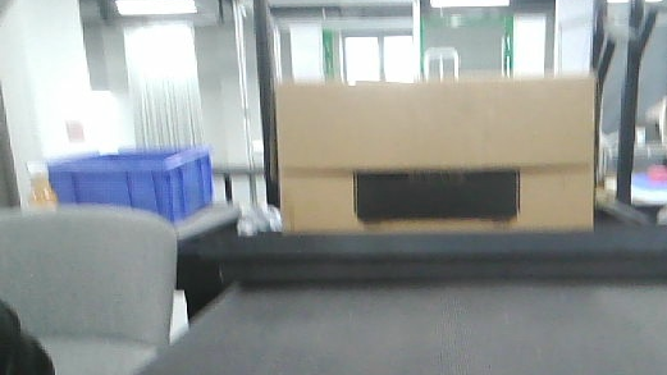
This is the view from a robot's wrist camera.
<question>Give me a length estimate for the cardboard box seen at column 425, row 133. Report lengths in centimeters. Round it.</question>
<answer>45 centimeters</answer>
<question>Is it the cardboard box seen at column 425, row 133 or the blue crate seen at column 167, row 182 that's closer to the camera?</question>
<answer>the cardboard box</answer>
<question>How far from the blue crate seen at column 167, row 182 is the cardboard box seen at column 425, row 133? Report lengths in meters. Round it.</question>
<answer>0.79 meters</answer>
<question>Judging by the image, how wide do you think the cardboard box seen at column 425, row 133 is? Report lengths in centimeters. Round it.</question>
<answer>21 centimeters</answer>
